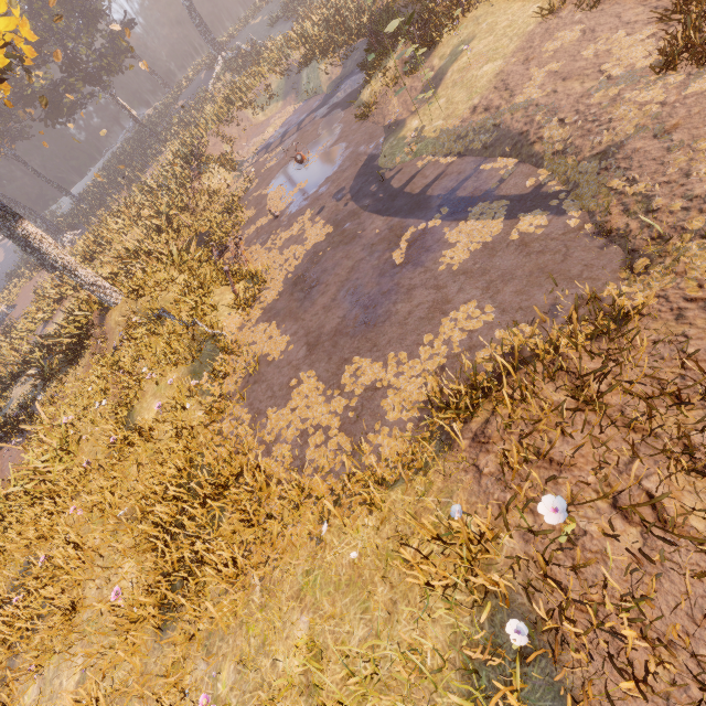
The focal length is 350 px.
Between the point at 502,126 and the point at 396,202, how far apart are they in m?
2.73

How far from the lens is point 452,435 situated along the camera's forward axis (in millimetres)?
4074

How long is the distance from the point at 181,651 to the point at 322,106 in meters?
22.6

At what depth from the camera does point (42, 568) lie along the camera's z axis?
25.5 ft

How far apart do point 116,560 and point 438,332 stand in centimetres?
705

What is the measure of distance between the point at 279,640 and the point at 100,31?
182 ft

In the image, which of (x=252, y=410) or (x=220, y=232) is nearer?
(x=252, y=410)

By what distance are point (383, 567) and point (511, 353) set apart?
10.4 feet

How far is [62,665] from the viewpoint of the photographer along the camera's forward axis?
613 centimetres

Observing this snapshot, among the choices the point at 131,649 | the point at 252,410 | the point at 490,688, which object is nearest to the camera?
the point at 490,688

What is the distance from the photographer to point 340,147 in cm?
1377

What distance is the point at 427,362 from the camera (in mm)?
5586

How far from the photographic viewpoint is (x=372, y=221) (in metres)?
9.12

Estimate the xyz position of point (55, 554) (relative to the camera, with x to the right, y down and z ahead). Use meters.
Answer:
(-6.51, 4.41, 7.73)

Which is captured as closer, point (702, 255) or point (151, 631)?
point (702, 255)

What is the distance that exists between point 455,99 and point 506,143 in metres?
3.48

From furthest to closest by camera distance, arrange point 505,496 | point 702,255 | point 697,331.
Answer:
point 702,255 > point 697,331 > point 505,496

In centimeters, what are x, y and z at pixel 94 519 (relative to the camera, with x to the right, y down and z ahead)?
(-571, 367, 779)

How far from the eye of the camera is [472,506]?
3512mm

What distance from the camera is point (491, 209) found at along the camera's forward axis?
681 cm

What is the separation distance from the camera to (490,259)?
6.09 m

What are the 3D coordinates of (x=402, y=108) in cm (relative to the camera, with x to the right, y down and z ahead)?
(166, -828, 1196)

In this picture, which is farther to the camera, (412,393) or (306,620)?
(412,393)
